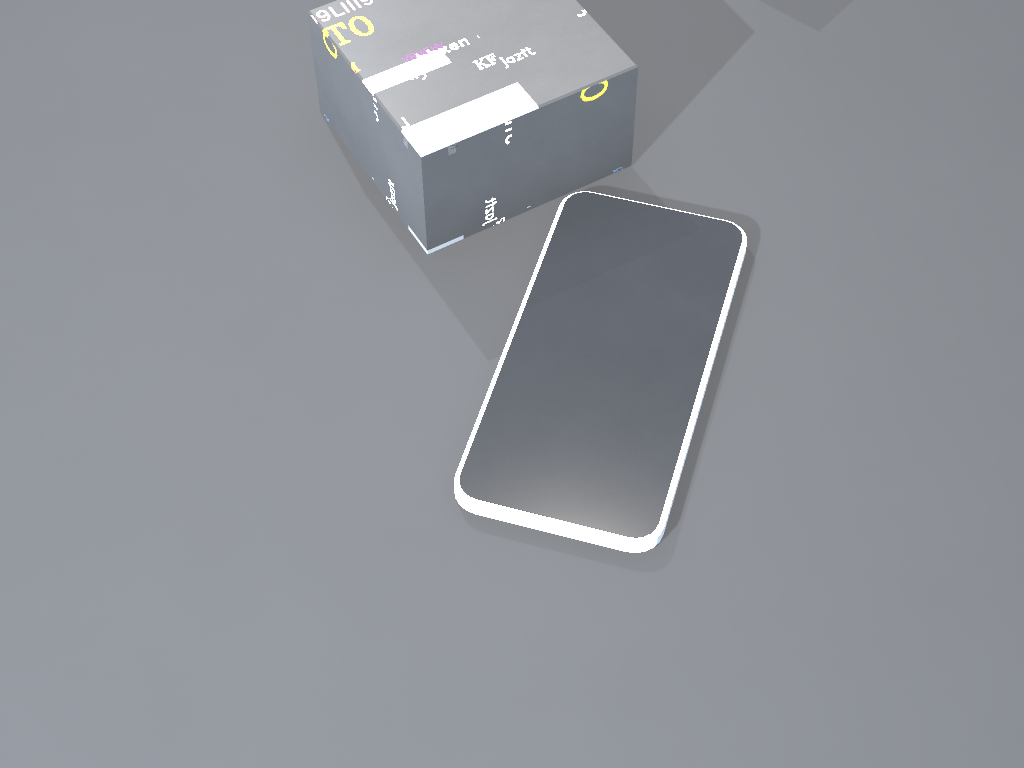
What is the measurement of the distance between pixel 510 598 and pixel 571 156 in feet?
0.633

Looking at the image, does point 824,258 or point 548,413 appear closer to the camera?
point 548,413

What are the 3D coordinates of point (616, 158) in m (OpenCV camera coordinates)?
(0.043, -0.092, 0.708)

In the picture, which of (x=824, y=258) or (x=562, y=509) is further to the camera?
(x=824, y=258)

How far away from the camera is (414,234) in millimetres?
692

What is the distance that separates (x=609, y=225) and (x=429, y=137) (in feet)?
0.275

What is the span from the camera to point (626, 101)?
68.5cm

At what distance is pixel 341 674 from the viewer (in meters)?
0.576

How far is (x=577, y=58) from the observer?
676 millimetres

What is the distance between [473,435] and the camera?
0.625m

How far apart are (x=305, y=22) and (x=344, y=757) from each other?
35.6 cm

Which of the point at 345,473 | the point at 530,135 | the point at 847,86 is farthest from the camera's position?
the point at 847,86

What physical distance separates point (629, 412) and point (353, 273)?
0.424 ft

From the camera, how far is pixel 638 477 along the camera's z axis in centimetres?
61.3

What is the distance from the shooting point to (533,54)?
67.7 cm

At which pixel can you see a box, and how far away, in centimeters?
(473, 104), 66.1 centimeters

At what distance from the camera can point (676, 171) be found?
71.6 centimetres

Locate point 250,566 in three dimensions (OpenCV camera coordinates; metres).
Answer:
(-0.091, 0.063, 0.602)
